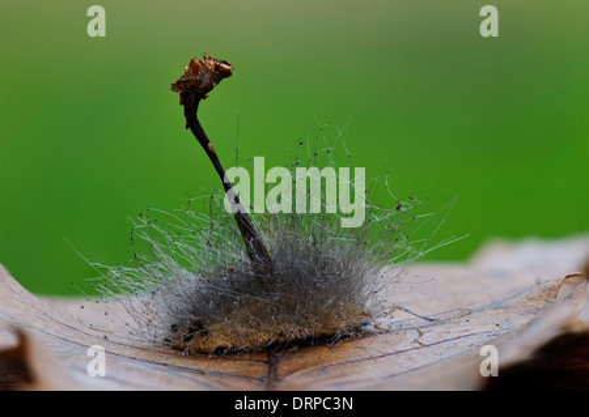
Prompt: the hair-like mold at (259, 256) broader than 90 mm
Answer yes or no.
Response: no

Prompt: How long is the dark brown stalk from one end to the other, in mm?
Response: 26 mm

